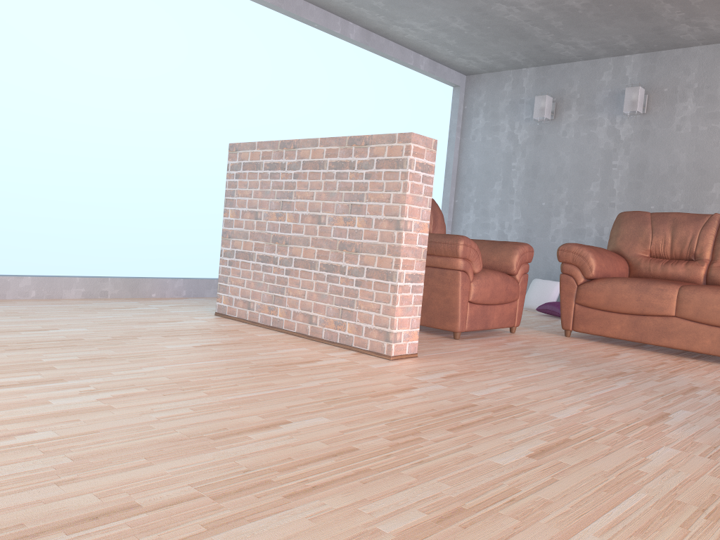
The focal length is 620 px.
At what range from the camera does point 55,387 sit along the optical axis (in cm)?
196

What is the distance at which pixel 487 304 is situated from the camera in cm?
394

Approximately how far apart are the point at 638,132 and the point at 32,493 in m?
5.77

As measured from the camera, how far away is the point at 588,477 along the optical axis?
1582 millimetres

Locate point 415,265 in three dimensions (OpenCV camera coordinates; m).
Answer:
(0.27, -0.02, 2.97)

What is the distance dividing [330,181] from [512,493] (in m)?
2.08

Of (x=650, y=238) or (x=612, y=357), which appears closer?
(x=612, y=357)

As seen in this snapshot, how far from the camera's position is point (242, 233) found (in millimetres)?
3683

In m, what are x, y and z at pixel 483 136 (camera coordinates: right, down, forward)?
(1.35, -1.45, 6.81)

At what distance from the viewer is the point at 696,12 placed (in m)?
4.68

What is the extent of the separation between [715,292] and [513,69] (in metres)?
3.68

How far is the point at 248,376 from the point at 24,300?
2.14 meters

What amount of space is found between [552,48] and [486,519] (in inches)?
213

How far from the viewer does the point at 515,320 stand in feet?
13.9

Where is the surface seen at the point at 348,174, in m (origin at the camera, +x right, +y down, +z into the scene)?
(-0.06, -0.48, 3.12)

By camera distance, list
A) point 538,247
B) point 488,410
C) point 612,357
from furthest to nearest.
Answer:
point 538,247
point 612,357
point 488,410

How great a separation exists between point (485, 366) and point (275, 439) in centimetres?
154

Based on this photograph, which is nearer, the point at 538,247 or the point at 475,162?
the point at 538,247

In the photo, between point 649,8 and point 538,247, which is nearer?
point 649,8

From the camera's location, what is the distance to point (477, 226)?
269 inches

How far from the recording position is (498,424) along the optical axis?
200 cm

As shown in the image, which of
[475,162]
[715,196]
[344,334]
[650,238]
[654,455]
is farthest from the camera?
[475,162]

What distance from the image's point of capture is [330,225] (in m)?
3.20
